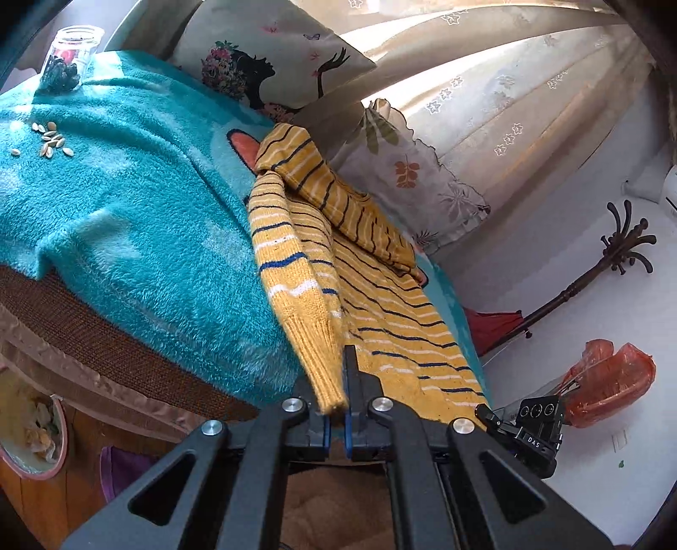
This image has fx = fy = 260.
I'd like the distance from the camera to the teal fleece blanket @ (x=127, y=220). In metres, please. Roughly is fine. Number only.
0.15

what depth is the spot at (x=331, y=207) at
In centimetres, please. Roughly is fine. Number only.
40

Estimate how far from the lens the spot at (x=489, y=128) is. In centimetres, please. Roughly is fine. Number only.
54

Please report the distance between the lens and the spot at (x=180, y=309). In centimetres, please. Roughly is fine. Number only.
16

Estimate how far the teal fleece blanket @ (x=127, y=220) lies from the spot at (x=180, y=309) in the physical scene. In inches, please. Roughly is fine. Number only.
3

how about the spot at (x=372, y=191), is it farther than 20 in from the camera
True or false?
true

